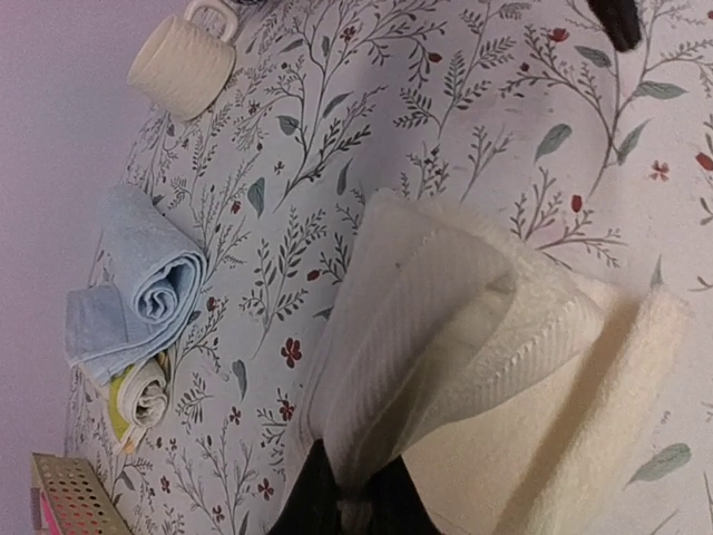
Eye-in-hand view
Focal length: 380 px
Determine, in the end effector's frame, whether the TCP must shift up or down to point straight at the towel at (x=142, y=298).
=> down
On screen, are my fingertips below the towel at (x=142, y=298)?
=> yes
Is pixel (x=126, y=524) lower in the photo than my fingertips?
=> yes
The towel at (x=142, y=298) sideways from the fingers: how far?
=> left 0.165 metres
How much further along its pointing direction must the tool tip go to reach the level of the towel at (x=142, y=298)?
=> approximately 0.163 metres
